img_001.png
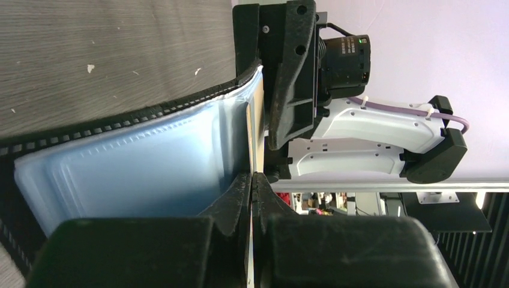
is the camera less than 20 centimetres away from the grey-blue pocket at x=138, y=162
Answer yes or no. Yes.
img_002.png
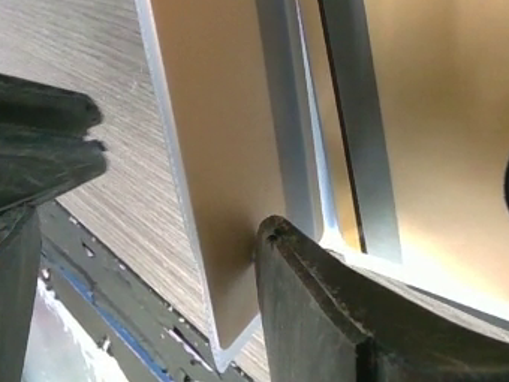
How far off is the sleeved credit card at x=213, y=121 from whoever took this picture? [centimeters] 13.0
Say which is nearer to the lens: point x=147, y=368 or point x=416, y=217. point x=416, y=217
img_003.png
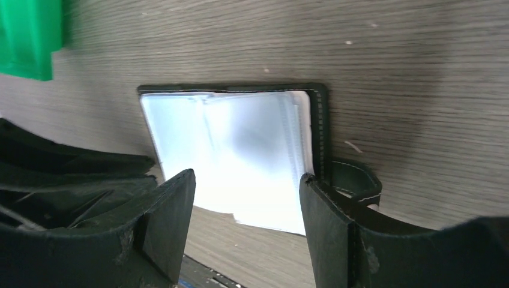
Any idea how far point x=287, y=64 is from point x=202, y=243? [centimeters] 20.9
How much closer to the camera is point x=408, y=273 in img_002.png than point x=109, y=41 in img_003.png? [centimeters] 4.7
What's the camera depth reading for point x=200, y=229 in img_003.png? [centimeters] 25.9
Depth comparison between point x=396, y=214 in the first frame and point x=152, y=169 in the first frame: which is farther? point x=396, y=214 in the first frame
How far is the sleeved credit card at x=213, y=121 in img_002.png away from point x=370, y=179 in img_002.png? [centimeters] 4.5
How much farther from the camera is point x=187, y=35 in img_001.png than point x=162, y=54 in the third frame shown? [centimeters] 26.2
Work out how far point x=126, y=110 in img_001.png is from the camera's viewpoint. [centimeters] 29.7
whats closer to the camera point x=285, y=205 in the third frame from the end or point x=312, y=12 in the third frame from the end point x=285, y=205 in the third frame from the end
